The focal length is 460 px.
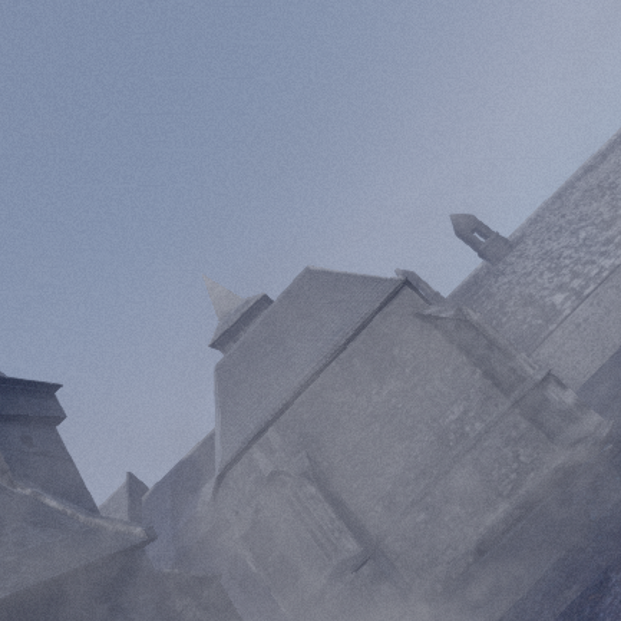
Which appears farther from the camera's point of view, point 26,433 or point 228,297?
point 228,297

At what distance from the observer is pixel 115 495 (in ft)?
93.6

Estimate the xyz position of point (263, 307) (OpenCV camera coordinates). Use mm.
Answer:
(-2806, -274, 27653)

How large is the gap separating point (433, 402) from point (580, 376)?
43.6 feet

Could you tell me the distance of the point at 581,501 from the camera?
39.0ft

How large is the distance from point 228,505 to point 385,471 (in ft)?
22.6

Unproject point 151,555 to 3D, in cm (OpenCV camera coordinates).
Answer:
(-781, 1193, 2413)

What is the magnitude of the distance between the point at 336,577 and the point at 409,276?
21768 millimetres

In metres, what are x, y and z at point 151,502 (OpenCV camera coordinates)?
(-8.89, 10.61, 27.11)

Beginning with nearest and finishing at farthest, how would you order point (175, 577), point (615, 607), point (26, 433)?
point (615, 607), point (175, 577), point (26, 433)

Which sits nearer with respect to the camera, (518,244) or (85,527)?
(85,527)

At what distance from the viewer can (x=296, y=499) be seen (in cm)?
1744

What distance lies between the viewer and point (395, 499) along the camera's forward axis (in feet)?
52.0

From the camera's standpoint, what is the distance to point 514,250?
31.8 m

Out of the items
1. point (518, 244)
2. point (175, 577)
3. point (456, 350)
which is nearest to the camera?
point (175, 577)

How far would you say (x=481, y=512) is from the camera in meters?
14.7

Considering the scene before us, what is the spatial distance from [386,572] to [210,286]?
20504 millimetres

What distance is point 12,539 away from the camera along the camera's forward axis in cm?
1266

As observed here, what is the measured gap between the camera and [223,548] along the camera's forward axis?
74.1 feet

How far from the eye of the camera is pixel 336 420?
1686 cm

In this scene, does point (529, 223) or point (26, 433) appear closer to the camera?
point (26, 433)

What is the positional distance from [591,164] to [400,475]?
29215mm

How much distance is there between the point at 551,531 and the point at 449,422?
13.7 ft
